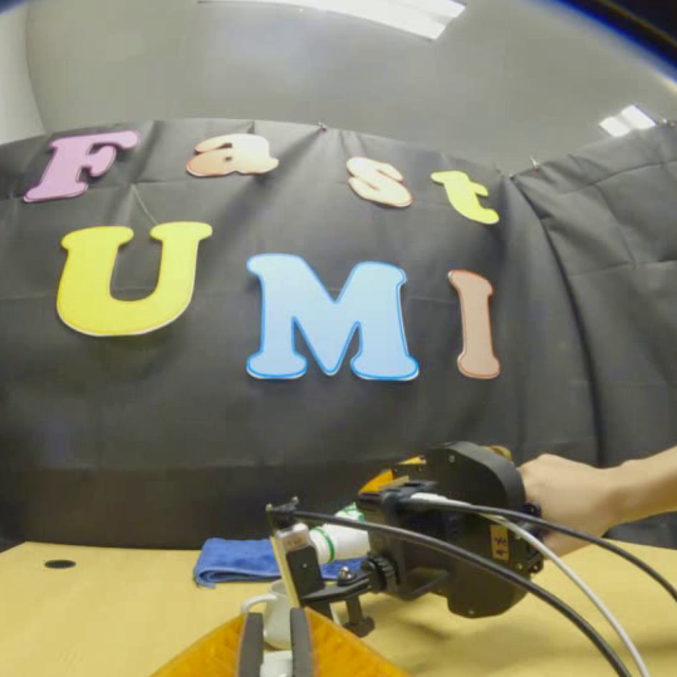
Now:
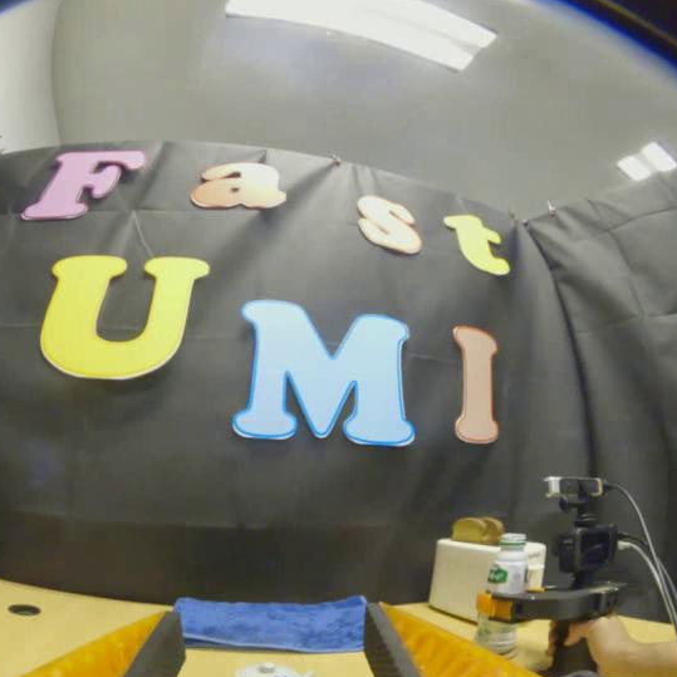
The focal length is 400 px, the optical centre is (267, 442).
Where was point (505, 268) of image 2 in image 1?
[495, 217]
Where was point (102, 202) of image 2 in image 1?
[101, 180]
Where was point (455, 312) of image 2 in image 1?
[449, 257]
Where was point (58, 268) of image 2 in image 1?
[67, 241]
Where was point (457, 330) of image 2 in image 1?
[452, 274]
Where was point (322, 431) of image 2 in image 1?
[331, 369]
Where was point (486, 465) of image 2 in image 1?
[491, 397]
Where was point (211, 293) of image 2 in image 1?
[216, 251]
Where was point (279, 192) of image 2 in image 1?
[271, 159]
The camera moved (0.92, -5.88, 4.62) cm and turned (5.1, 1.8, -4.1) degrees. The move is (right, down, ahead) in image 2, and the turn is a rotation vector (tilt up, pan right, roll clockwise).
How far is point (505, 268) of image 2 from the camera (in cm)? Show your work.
In image 1: (495, 217)
Lens distortion: too large to triangulate
Depth ≈ 92.7 cm
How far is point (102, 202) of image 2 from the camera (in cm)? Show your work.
In image 1: (101, 180)
Lens distortion: too large to triangulate
Depth ≈ 78.6 cm
